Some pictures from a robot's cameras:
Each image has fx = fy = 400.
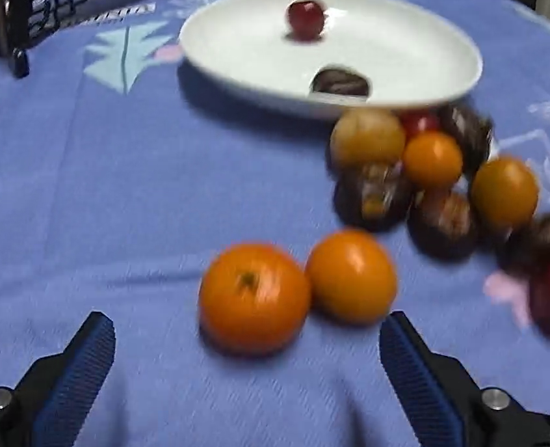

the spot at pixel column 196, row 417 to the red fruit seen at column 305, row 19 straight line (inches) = 13.1
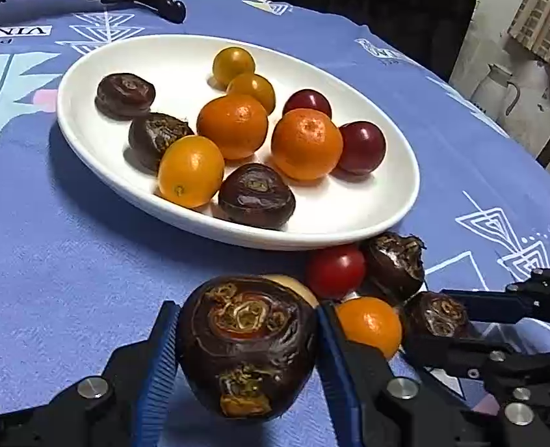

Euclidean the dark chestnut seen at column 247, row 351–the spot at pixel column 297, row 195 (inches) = 6.3
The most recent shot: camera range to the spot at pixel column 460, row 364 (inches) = 6.5
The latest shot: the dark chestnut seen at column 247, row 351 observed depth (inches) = 4.0
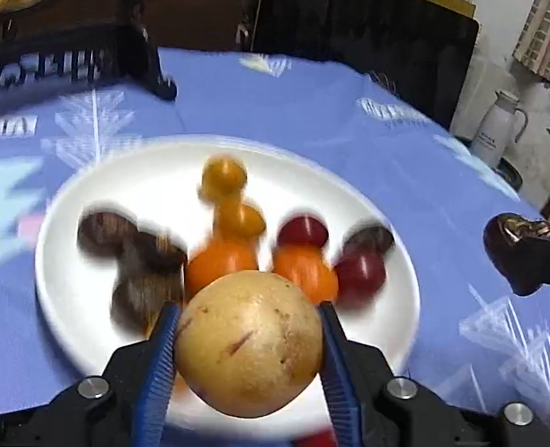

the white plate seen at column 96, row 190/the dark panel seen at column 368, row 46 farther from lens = dark panel
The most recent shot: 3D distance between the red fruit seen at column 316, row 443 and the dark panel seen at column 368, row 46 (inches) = 54.0
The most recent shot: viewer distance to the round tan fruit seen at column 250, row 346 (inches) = 3.7
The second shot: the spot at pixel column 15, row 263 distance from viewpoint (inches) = 6.3
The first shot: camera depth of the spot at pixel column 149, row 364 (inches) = 6.1
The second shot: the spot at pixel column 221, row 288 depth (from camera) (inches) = 4.6
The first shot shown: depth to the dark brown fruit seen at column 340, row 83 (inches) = 9.9
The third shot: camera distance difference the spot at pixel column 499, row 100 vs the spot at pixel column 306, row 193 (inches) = 38.5
